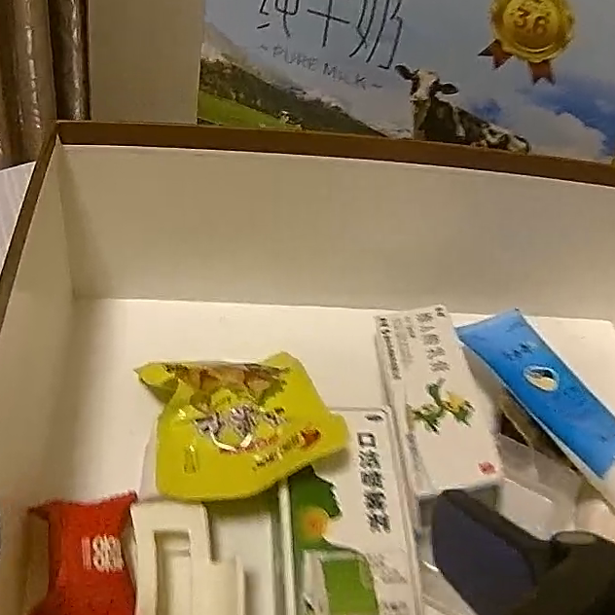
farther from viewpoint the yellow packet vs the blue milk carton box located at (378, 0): blue milk carton box
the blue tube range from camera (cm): 36.6
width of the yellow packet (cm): 8.1
